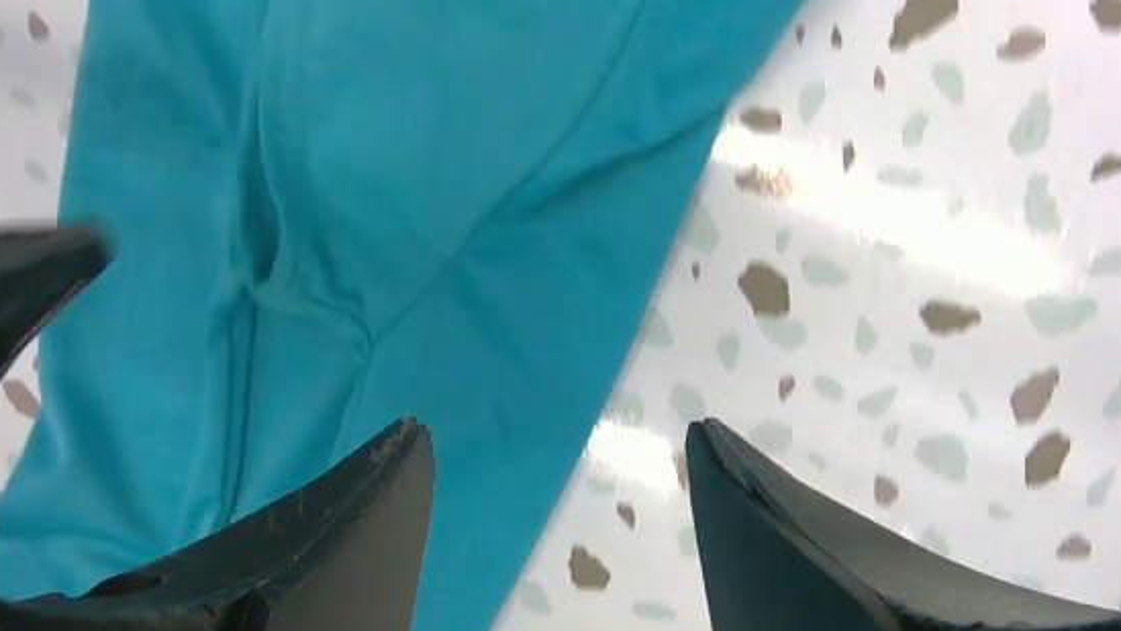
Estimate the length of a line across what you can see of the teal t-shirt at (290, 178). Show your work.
Actual span ≈ 23.3 cm
Endpoints: (79, 73), (627, 348)
Span in the image = √((627 - 79)² + (348 - 73)²) = 613 px
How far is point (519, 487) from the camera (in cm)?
30.5
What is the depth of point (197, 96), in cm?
29.7
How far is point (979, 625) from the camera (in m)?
0.046
